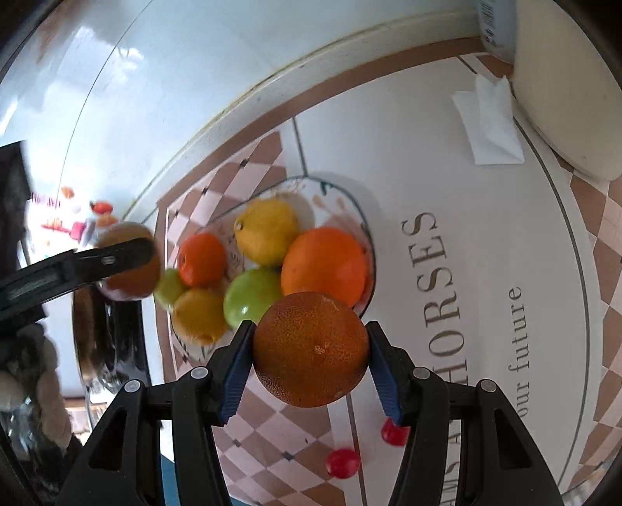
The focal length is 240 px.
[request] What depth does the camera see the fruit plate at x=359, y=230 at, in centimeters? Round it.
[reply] 18
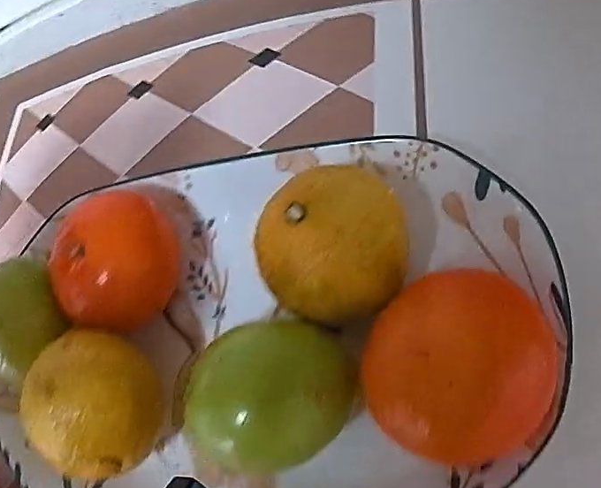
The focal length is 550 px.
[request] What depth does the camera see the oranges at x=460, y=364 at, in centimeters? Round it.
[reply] 15
